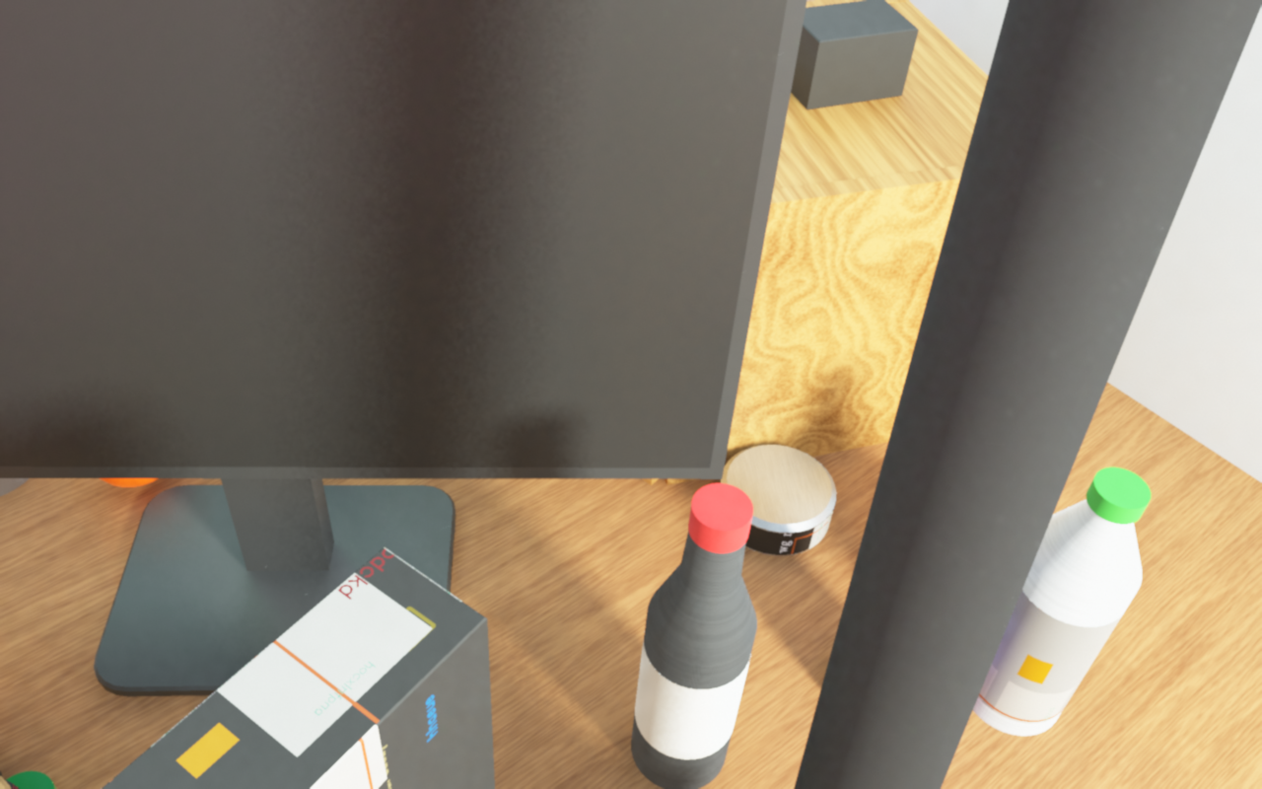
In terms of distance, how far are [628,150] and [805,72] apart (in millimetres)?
282

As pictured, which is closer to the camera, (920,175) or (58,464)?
(58,464)

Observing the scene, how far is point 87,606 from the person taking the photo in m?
0.751

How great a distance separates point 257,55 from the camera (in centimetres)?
49.8

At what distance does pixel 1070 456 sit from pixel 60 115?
1.489 ft

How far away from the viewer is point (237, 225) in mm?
560

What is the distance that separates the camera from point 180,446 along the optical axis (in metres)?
0.666

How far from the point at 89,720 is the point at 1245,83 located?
872mm

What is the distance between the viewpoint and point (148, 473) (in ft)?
2.236

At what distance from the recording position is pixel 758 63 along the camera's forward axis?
51.4cm

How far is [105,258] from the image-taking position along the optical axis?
1.868 feet

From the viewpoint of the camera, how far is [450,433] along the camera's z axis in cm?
67.1

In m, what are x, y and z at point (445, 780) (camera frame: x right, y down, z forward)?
(-0.078, 0.162, 0.474)

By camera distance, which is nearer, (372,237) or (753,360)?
(372,237)

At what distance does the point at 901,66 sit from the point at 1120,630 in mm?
423

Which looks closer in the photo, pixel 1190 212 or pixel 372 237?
pixel 372 237

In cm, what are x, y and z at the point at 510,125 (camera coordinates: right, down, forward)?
(-5.7, -12.6, 52.9)
